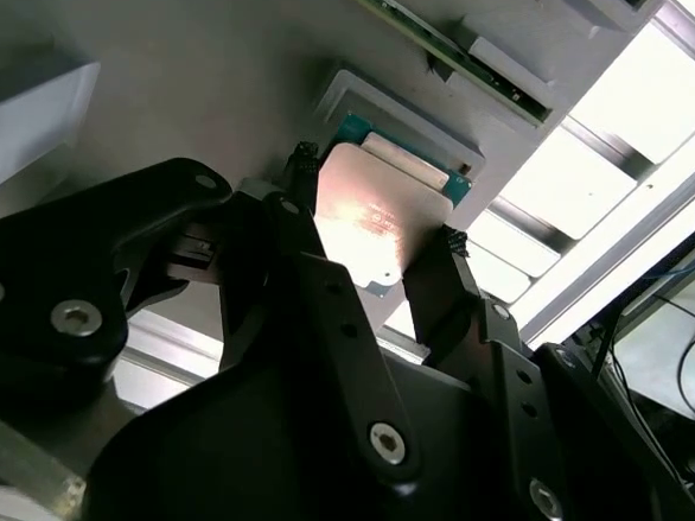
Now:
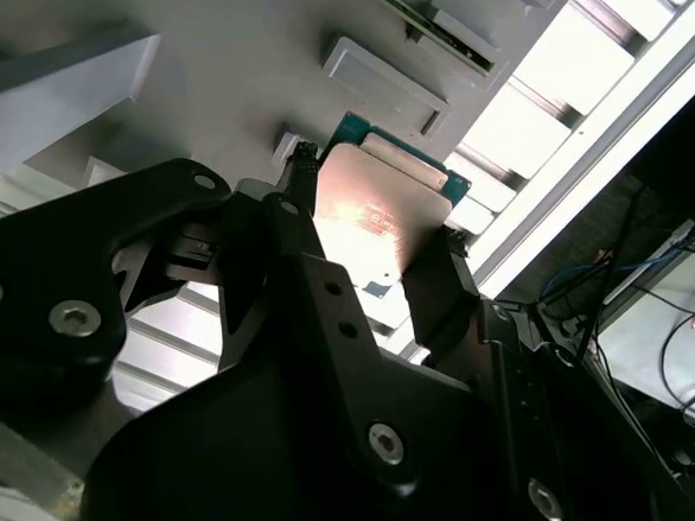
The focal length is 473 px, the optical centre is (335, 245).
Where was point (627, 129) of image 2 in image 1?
out of view
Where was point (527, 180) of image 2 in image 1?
[575, 241]
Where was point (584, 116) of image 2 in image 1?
[655, 166]
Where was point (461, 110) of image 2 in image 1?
[500, 163]
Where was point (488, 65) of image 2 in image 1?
[541, 112]
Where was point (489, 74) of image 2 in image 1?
[542, 123]
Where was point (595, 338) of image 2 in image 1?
[612, 349]
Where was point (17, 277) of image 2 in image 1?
on the gripper
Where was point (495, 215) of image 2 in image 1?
[533, 280]
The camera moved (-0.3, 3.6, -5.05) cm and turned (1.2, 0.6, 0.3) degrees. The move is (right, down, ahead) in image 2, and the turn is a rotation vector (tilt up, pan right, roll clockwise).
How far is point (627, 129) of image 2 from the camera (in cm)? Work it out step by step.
Same point in image 1: out of view, so can't triangulate
Depth by eye ≈ 23.1 cm
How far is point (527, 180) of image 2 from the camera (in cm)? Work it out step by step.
Same point in image 1: (575, 241)
Lens distortion: small
Without the rotation = (575, 241) rotated by (-1.2, -0.6, -0.3) degrees = (569, 250)
Shift in y = 250 - 180 = 70 px
Pixels from centre = 250 - 245 = 5 px
Depth = (focal length * move down - pixels from centre * move ahead) / shift = (473 * 3.6 - 5 * (-5.05)) / 70 = (1702.8 - (-25.25)) / 70 = 1728.05 / 70 = 24.7 cm
